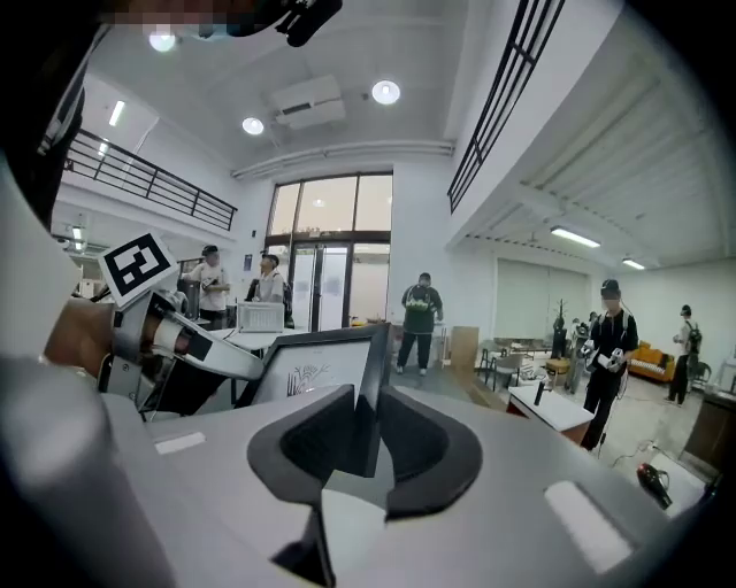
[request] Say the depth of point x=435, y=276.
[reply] ~3.49 m
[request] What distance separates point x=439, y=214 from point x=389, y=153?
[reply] ~2.02 m
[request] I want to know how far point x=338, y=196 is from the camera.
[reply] ~4.19 m
